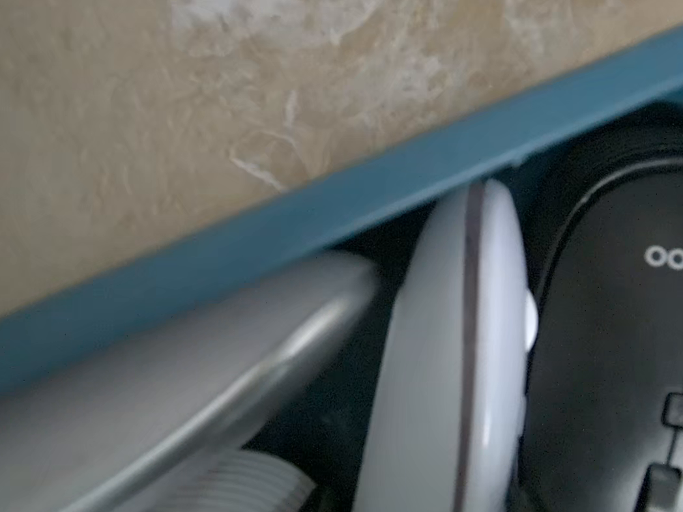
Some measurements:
depth at the black mouse at 674,354 (centimetres) ... 8
3D dist the point at 590,500 to the black mouse at 674,354 (centimetres) ... 3
measured depth of the point at 68,270 (centimetres) ... 10
range to the point at 94,182 (centimetres) ... 10
est. distance the point at 580,368 to the point at 339,42 (centimetres) ... 8
viewer distance to the point at 482,29 (centimetres) ... 10
